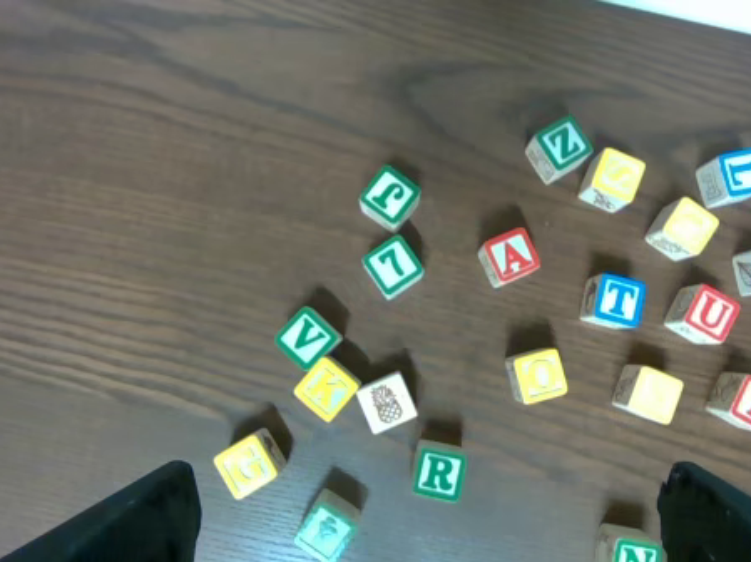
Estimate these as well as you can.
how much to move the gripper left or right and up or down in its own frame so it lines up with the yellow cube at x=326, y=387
left 6.1 cm, down 12.6 cm
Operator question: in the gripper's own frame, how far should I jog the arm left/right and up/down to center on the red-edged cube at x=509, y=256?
right 5.5 cm, down 5.8 cm
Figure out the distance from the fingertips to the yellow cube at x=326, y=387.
25.4 cm
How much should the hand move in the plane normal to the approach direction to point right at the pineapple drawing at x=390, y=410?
left 2.1 cm, down 14.0 cm
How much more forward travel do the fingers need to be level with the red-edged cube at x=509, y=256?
26.1 cm
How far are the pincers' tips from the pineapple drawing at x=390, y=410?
25.0 cm
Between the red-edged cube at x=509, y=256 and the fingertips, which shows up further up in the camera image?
the red-edged cube at x=509, y=256
